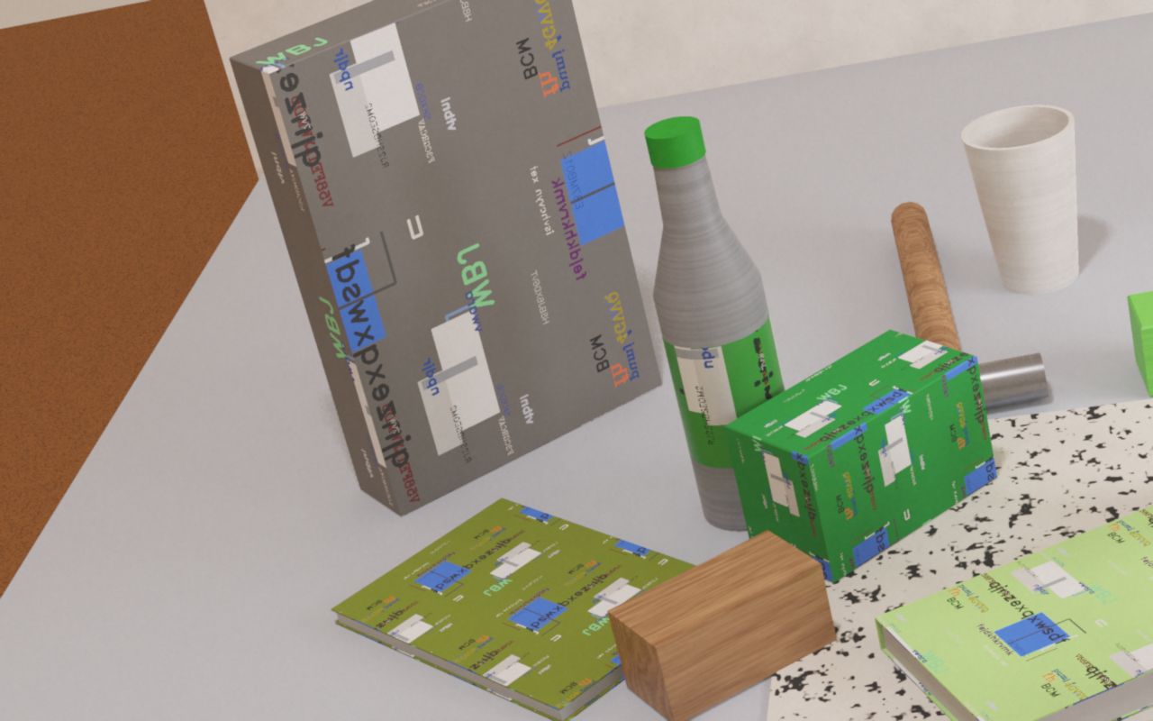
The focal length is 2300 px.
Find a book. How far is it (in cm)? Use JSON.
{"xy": [513, 606], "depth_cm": 125.1}
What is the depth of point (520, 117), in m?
1.364
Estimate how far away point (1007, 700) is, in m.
1.057
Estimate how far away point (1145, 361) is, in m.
1.308
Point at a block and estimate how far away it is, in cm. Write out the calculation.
Pixel: (722, 625)
Edge pixels: (624, 676), (823, 576)
Apparent size = sqrt((823 - 624)^2 + (676 - 576)^2) = 223 px
Actual size: about 11.2 cm
Depth = focal length * actual size / apparent size = 2300 * 11.2 / 223 = 115.5 cm
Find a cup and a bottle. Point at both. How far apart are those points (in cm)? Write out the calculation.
Cup: pixel (1027, 194), depth: about 143.0 cm
Bottle: pixel (708, 314), depth: about 122.8 cm
Offset in the image plane: about 22.4 cm
Depth offset = 143.0 - 122.8 = 20.2 cm
Total distance = sqrt(offset in the image plane^2 + depth offset^2) = sqrt(22.4^2 + 20.2^2) = 30.2 cm
